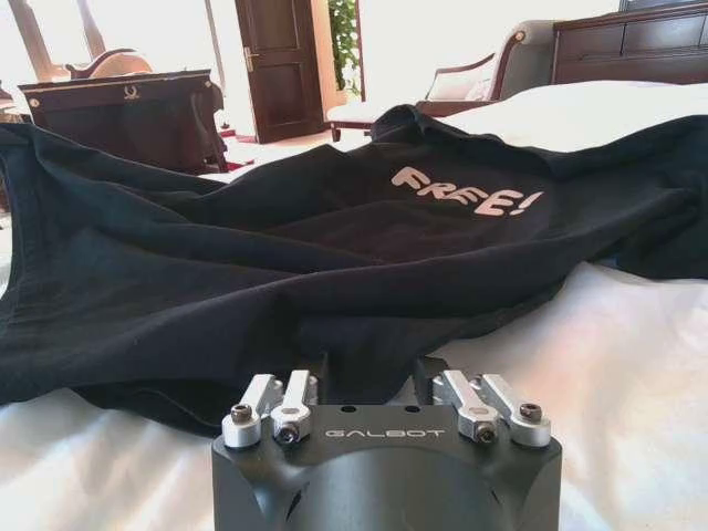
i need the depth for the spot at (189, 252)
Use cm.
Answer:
That's 32.2 cm.
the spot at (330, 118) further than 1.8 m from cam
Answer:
yes
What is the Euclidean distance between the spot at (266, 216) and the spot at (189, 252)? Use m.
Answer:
approx 0.103 m
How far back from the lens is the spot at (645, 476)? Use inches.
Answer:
Approximately 6.6 in.
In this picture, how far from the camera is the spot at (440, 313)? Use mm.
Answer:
Depth: 243 mm.
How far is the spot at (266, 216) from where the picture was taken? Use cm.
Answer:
I'd estimate 40.9 cm.
